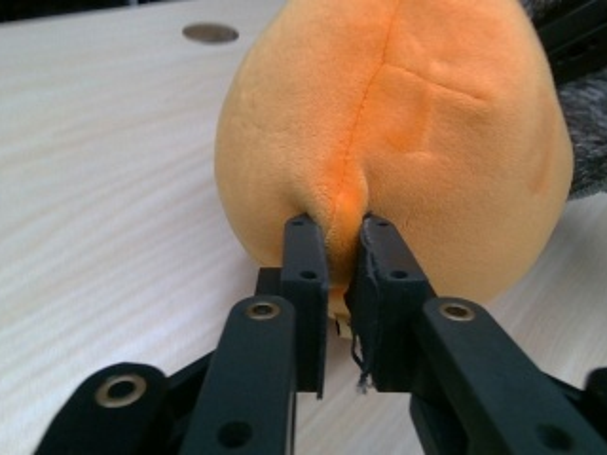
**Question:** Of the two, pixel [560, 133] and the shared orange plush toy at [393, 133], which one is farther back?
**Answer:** My answer is pixel [560, 133].

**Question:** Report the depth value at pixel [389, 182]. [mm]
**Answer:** Roughly 99 millimeters from the viewpoint.

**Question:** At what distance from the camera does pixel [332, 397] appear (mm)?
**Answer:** 149 millimeters from the camera.

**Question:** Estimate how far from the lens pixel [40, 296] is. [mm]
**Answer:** I'd say 162 millimeters.

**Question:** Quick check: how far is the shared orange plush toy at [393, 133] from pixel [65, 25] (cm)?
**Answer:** I'd say 36.4 centimeters.

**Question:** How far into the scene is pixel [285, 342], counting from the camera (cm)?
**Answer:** Depth: 6.4 centimeters.

